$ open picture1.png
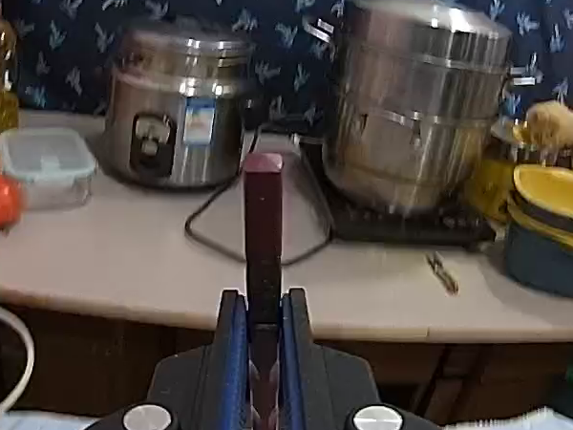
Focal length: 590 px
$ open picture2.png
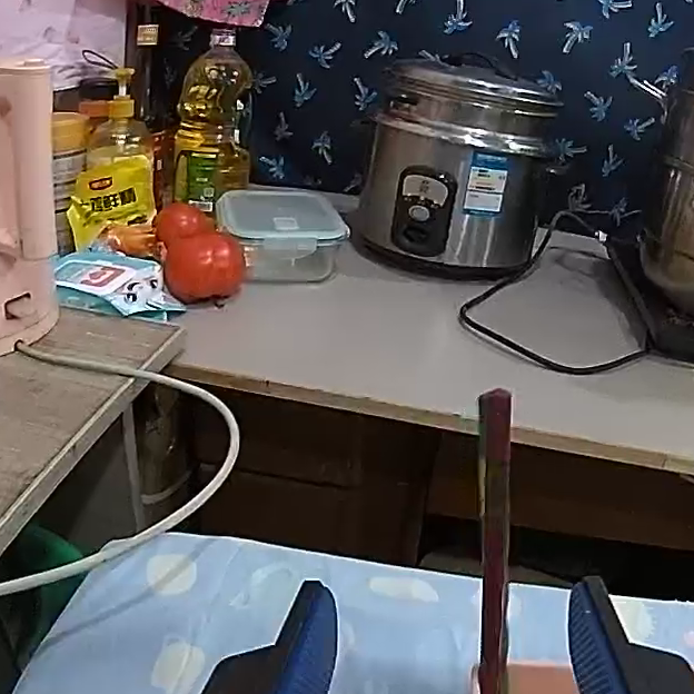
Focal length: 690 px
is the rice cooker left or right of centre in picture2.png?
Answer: Right
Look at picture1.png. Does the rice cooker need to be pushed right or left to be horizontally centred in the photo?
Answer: Right
